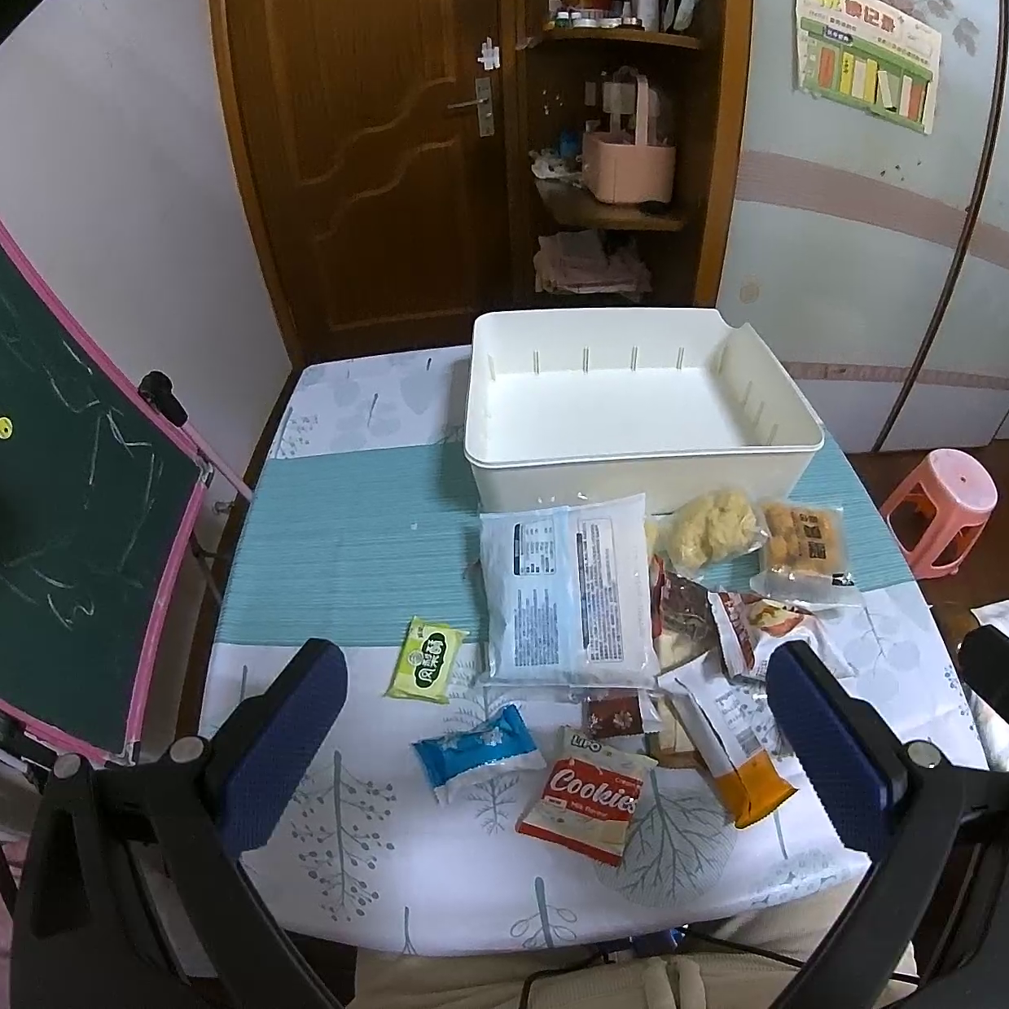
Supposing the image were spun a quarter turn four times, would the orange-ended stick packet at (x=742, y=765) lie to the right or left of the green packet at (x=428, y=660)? right
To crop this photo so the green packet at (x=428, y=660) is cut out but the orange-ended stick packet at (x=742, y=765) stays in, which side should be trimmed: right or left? left
